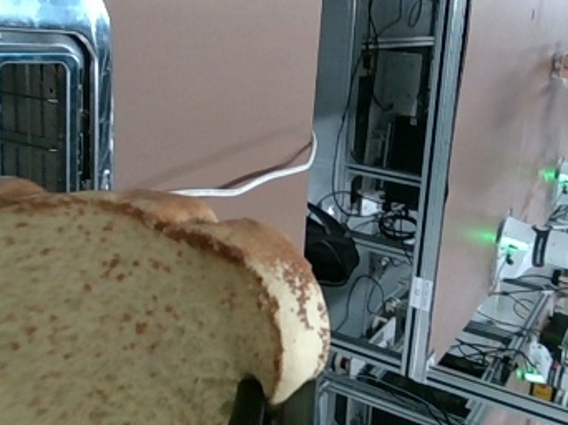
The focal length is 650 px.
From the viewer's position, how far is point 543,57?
210.2 cm

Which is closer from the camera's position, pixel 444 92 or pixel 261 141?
pixel 261 141

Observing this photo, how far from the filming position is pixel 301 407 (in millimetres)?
145

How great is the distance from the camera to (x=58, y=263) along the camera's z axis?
0.595 feet

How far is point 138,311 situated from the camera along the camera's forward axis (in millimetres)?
170

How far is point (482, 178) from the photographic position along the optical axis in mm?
1725

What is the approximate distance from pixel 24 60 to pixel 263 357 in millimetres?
199

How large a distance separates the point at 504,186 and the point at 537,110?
41.2cm

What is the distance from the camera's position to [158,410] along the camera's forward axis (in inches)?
6.72

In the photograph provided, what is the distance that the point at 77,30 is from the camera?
30.3 centimetres

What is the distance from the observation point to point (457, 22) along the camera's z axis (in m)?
1.339

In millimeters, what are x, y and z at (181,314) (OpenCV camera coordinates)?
(-25, 25, 163)

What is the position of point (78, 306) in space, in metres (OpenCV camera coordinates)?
(-0.056, 0.025, 0.180)

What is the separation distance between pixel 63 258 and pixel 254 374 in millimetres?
65

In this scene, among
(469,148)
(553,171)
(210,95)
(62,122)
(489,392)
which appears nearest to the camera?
(62,122)

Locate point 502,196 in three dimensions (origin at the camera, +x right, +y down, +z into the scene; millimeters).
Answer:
(682, -50, 1968)

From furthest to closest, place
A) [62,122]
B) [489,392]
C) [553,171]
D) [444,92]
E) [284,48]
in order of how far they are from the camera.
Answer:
1. [553,171]
2. [489,392]
3. [444,92]
4. [284,48]
5. [62,122]

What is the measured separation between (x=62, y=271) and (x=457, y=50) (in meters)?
1.314

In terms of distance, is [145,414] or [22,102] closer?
[145,414]

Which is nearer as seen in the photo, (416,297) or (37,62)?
(37,62)

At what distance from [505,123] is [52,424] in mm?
1812

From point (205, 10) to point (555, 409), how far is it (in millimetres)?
1475

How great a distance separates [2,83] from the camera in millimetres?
298
